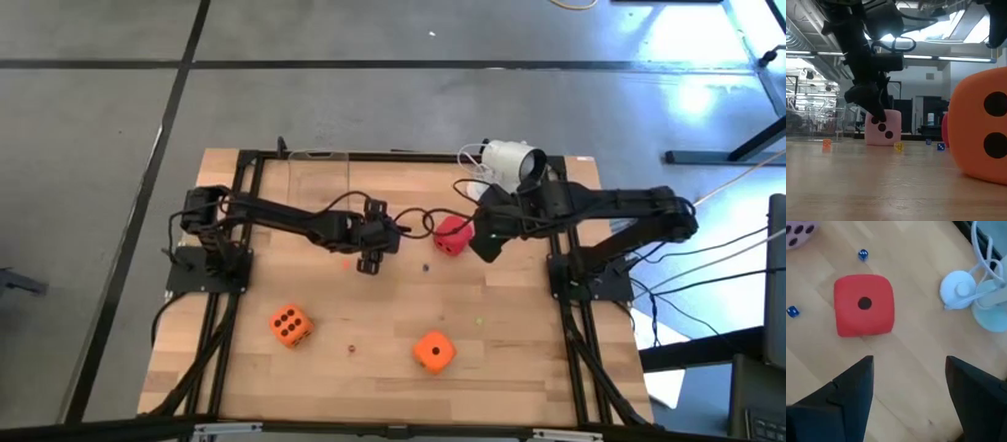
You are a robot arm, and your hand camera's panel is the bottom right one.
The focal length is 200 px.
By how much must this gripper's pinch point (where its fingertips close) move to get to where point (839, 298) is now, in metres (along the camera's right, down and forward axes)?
(-0.084, -0.061, 0.148)

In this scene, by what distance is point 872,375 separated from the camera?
0.095 metres

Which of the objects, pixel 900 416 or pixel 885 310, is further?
pixel 900 416

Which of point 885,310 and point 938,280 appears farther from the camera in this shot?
point 938,280

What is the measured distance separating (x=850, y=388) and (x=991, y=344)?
1.261ft

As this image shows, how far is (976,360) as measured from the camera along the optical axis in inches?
15.16

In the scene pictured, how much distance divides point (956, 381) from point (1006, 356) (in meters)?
0.365

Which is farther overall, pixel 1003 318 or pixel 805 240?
pixel 1003 318

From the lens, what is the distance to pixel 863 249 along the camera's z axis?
0.337 m

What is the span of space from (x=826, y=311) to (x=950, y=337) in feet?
0.737

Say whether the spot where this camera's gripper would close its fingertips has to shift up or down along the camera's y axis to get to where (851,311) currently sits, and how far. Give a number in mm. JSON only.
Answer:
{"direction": "up", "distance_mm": 44}

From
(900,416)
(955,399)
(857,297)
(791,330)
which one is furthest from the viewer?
(900,416)

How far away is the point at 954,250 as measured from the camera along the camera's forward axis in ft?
1.277

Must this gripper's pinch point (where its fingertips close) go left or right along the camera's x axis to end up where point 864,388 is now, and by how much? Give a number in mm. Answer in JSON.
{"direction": "left", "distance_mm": 22}

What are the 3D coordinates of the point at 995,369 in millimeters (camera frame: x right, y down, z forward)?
(194, 74, 394)

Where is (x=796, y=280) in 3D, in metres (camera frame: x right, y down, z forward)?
(-0.161, -0.082, 0.317)

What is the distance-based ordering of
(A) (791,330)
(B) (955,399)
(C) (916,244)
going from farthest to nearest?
(C) (916,244)
(A) (791,330)
(B) (955,399)

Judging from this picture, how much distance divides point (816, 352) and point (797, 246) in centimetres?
17.6

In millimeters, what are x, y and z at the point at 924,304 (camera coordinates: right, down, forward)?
(52, -49, 367)

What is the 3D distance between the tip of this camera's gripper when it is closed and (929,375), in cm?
26.3

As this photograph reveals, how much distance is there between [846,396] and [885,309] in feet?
0.677

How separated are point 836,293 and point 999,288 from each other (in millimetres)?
246

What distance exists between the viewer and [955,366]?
0.306 feet

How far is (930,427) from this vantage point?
0.355m

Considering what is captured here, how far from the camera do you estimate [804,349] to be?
0.313 m

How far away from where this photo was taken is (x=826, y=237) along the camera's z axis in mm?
334

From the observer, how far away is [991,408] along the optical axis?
0.220ft
